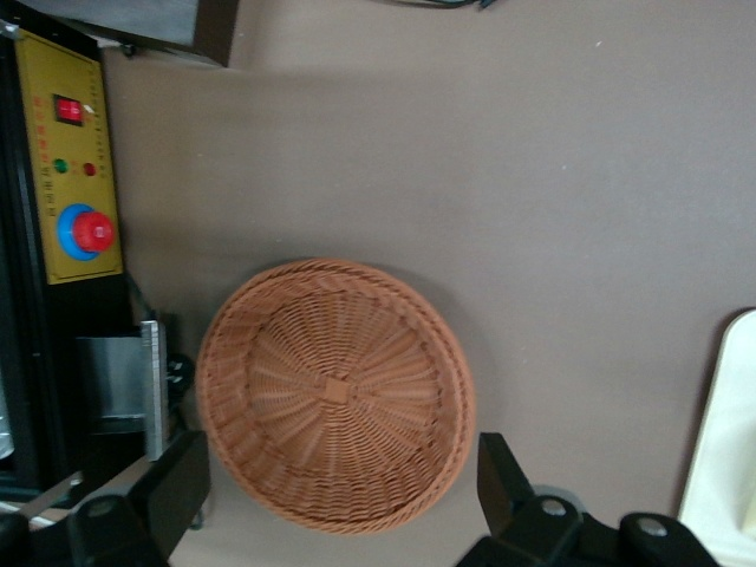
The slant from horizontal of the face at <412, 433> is 5°.
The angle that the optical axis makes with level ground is 76°.
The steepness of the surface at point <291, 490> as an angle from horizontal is 57°.
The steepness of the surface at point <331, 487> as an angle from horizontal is 45°.
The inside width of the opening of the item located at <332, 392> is 27 centimetres.
